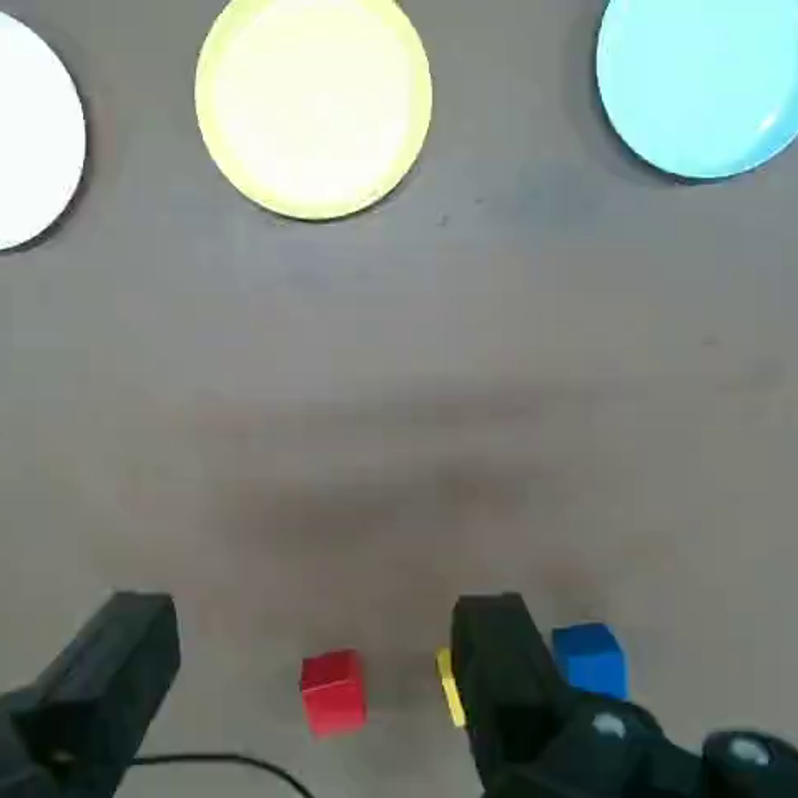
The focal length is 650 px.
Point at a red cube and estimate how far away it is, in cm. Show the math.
Location: (331, 690)
Endpoints: (328, 651), (338, 732)
Size in pixels = √((338 − 328)² + (732 − 651)²) = 82 px
True size ≈ 6.9 cm
Depth = focal length × true size ÷ size in pixels = 650 × 6.9 ÷ 82 = 54.7 cm
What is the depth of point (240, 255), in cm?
53.8
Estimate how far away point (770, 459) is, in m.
0.578
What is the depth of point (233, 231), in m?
0.535
